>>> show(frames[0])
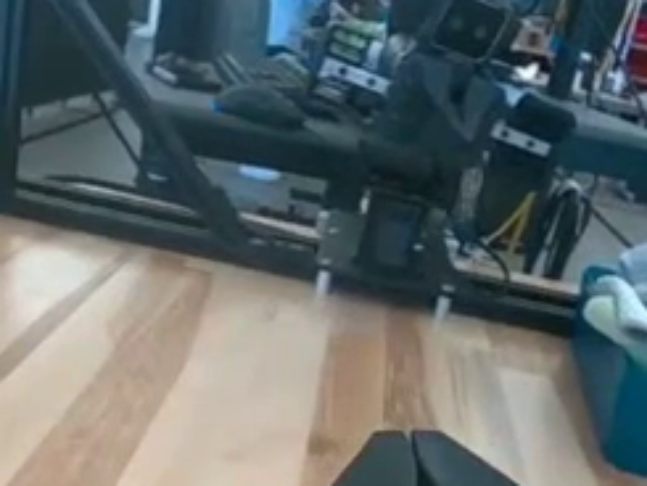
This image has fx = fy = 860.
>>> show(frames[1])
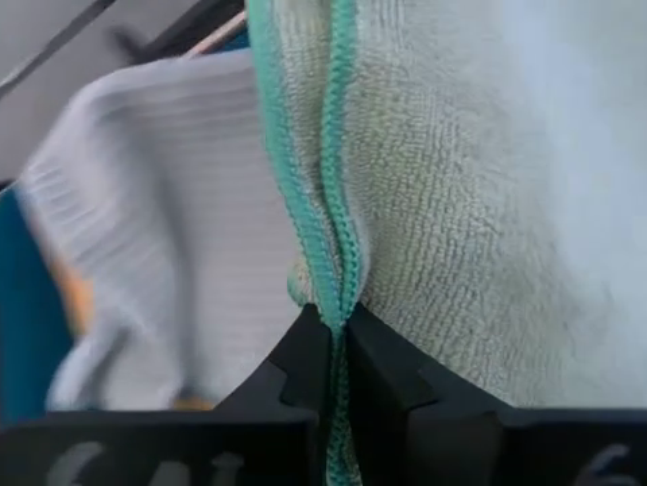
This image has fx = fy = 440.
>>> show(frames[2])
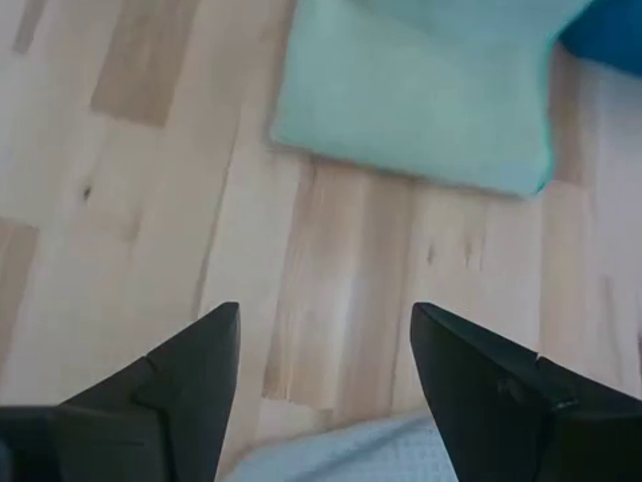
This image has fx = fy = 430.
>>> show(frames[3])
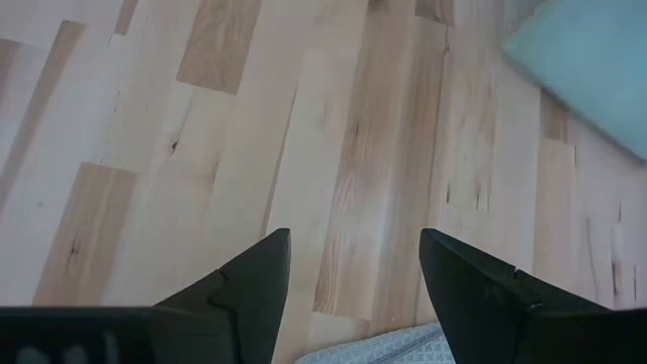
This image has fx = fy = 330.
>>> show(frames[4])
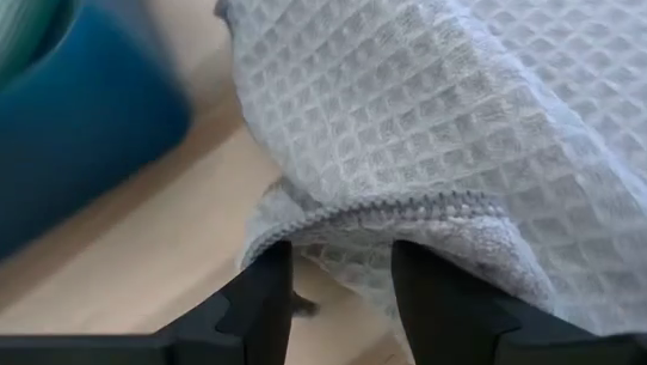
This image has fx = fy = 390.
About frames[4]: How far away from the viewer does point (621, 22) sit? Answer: 13.1 cm
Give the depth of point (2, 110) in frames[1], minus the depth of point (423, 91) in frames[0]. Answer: 111.4 cm
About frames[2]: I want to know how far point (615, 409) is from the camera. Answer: 6.1 cm
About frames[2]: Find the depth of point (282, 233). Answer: 26.5 cm
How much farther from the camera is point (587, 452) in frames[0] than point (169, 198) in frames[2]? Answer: 29.4 cm
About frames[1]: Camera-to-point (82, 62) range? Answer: 156.8 cm
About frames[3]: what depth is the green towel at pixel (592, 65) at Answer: 27.3 cm
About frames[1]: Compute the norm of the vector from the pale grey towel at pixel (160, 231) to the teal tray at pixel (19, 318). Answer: 10.0 cm
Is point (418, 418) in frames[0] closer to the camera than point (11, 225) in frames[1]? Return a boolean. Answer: false
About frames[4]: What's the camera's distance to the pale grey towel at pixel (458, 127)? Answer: 10.5 cm
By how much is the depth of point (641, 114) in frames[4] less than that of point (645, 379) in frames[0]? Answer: 38.9 cm
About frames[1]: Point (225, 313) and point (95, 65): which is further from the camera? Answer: point (95, 65)
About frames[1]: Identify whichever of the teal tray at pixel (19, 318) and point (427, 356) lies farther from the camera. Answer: the teal tray at pixel (19, 318)
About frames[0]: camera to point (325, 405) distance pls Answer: 53.5 cm
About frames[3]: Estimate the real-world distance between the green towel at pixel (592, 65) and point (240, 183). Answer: 30.5 cm
